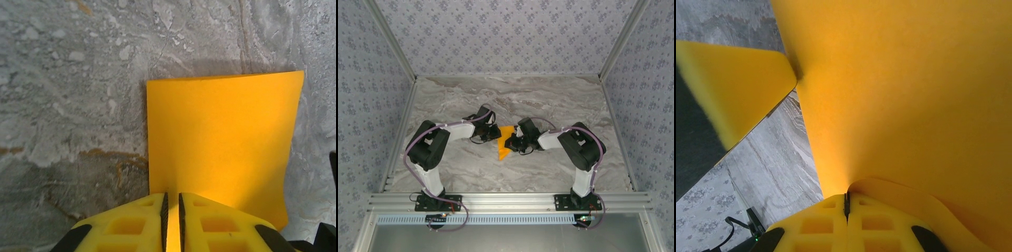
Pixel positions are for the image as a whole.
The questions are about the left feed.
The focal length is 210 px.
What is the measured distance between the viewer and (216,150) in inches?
4.06

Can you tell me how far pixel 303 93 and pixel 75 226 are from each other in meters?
0.143

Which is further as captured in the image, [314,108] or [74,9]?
[314,108]

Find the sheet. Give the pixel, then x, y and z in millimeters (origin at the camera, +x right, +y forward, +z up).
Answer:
[226, 141], at (29, 105, -8)

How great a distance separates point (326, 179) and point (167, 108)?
0.580ft

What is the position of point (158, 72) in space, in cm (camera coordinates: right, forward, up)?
(-0.4, 8.0, 2.0)

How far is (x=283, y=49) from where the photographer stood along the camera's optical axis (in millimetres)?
112

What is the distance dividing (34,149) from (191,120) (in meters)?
0.059

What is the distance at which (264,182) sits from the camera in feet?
0.432

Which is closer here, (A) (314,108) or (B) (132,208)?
(B) (132,208)

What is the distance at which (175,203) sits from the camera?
0.099m

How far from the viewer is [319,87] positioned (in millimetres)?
138

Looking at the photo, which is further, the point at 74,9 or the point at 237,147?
the point at 237,147

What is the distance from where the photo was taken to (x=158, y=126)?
84mm

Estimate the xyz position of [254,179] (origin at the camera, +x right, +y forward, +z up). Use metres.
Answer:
(0.053, 0.125, -0.033)

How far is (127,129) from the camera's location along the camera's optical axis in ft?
0.259

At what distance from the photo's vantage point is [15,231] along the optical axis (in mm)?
68
